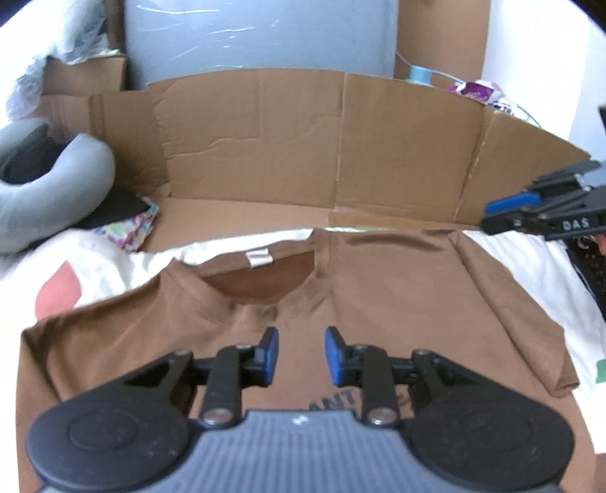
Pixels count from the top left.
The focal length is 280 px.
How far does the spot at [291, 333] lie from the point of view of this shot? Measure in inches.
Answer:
10.1 inches.
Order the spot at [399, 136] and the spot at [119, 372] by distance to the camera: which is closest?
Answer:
The spot at [119, 372].
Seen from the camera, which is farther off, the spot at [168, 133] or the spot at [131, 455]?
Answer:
The spot at [168, 133].
